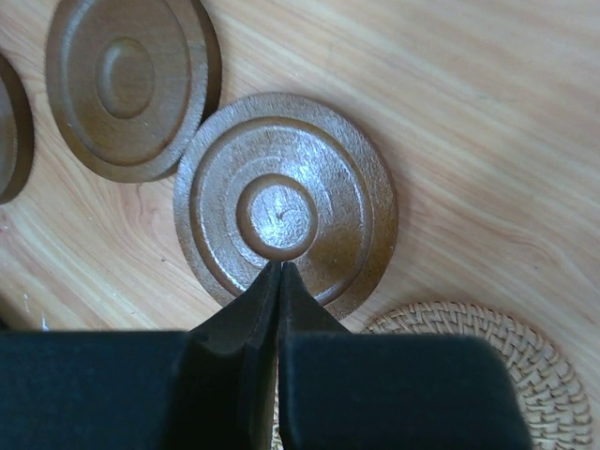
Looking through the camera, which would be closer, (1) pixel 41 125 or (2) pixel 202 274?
(2) pixel 202 274

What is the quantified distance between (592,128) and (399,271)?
0.086 metres

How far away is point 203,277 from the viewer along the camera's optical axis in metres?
0.185

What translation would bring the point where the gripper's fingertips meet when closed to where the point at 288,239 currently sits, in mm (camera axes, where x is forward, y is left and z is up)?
(19, -2, 12)

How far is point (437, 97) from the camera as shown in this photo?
14.2 centimetres

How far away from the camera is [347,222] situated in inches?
6.12

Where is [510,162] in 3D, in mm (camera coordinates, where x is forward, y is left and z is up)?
(137, -81, 23)

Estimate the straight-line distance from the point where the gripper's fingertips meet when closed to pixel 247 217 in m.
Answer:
0.037

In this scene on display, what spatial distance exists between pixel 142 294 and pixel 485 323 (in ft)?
0.606

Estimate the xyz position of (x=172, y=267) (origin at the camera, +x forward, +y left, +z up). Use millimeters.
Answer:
(207, 71, -26)

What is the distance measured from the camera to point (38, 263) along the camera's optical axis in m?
0.251

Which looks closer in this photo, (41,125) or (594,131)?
(594,131)

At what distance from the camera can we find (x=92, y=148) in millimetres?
202

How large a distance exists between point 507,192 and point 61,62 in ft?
0.765

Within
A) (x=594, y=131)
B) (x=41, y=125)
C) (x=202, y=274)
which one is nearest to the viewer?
(x=594, y=131)

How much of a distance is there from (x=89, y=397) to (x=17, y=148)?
0.257m

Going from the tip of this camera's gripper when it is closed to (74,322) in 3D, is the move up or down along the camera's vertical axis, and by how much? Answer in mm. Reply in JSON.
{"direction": "down", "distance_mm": 48}

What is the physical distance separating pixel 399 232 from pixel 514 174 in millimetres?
48

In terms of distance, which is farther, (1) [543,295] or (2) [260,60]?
(2) [260,60]

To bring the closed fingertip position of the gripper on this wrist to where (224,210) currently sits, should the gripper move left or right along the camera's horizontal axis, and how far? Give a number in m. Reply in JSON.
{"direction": "left", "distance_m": 0.029}

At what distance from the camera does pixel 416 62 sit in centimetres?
14.3

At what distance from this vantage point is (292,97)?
151mm

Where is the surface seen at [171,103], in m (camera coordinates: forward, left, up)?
(0.178, 0.062, 0.058)

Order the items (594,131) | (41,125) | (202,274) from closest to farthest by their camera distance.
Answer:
(594,131) < (202,274) < (41,125)

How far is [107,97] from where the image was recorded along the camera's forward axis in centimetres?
19.5

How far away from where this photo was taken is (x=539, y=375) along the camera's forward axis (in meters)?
0.141

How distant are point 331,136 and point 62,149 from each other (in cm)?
17.6
